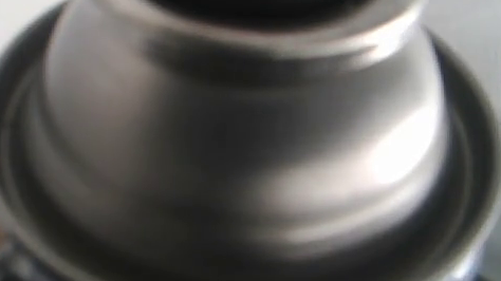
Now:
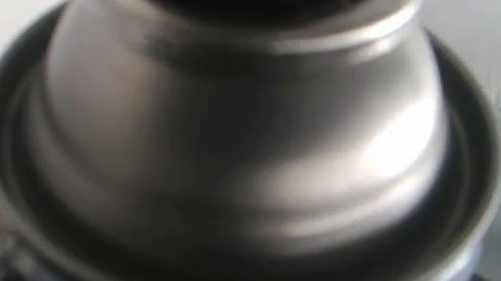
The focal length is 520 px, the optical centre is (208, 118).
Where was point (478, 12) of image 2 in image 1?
[472, 28]
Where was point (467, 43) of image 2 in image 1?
[460, 59]
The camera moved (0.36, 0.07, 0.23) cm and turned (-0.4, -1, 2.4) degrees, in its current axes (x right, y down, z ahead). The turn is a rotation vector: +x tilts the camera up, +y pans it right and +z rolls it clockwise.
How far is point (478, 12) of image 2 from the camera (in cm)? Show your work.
In image 1: (472, 28)
Lens distortion: small
Corrected for the turn = (472, 28) rotated by (0.4, 1, -2.4) degrees = (480, 12)
Parallax in x = 480 - 478 = 2 px, too small to triangulate
Depth by eye ≈ 72.2 cm
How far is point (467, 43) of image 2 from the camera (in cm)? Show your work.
In image 1: (460, 59)
Lens distortion: small
Corrected for the turn = (460, 59) rotated by (0.4, 1, -2.4) degrees = (469, 44)
Parallax in x = 469 - 467 = 2 px, too small to triangulate
Depth by eye ≈ 74.5 cm
